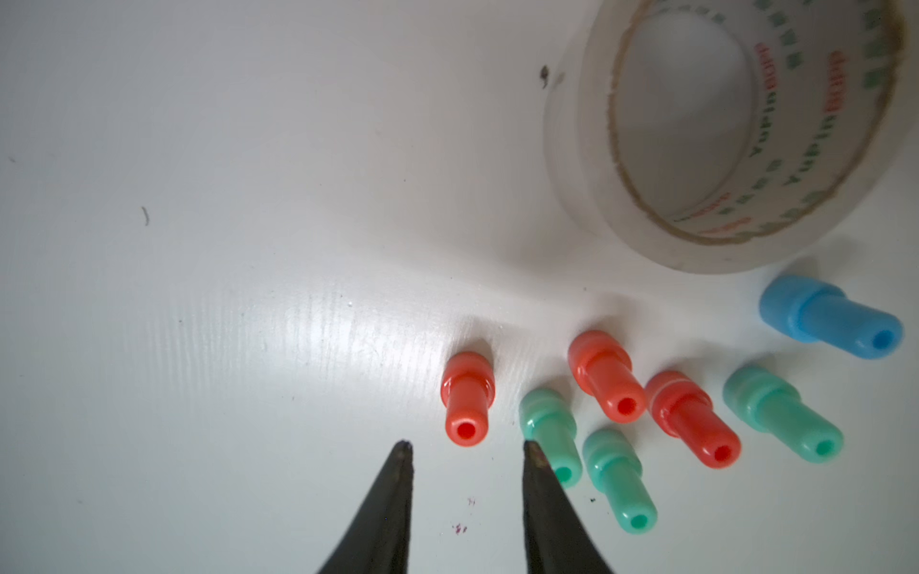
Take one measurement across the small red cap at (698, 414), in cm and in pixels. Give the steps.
Actual span ≈ 2.3 cm
Opposite edges: (677, 437), (711, 401)
Span in the image = √((711 − 677)² + (437 − 401)²) = 50 px
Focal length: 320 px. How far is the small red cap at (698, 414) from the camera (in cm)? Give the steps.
Distance from the camera = focal length × actual span / span in the image = 320 × 2.3 / 50 = 14.7 cm
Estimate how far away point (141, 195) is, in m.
0.14
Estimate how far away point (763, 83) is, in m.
0.13
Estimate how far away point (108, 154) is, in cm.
13.5
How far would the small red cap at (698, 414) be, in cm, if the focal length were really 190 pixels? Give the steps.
Distance from the camera = focal length × actual span / span in the image = 190 × 2.3 / 50 = 8.7 cm
